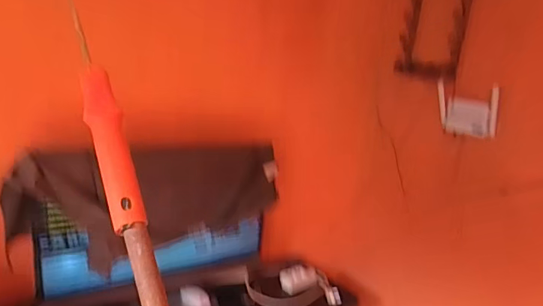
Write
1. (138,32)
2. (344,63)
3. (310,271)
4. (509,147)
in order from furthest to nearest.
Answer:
(344,63), (310,271), (138,32), (509,147)

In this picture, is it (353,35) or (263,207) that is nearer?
(263,207)

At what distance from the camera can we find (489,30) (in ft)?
4.637

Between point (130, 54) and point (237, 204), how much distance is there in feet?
2.000

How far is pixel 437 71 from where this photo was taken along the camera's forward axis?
61.73 inches

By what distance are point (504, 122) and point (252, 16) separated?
0.945 meters

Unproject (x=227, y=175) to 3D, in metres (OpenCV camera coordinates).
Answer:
(-0.139, 0.077, 1.418)

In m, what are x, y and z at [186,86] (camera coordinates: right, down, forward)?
(-0.303, -0.235, 1.616)

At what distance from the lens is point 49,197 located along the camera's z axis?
1128mm

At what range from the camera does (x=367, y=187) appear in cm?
192.4

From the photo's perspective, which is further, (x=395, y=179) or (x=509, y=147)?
(x=395, y=179)

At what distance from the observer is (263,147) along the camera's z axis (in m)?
1.455

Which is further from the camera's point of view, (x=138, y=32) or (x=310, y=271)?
(x=310, y=271)

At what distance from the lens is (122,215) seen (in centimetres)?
38.8

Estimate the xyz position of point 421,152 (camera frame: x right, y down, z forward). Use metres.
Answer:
(0.593, 0.000, 1.682)

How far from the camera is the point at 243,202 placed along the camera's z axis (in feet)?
4.859

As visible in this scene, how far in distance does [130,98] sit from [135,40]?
7.53 inches

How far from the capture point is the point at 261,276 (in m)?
1.594

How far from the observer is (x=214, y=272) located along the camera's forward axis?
62.66 inches

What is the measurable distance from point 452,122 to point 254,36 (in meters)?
0.785

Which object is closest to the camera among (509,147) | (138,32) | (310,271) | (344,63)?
(509,147)

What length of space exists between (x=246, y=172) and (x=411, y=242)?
835 millimetres

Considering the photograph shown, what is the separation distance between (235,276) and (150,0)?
99.0cm
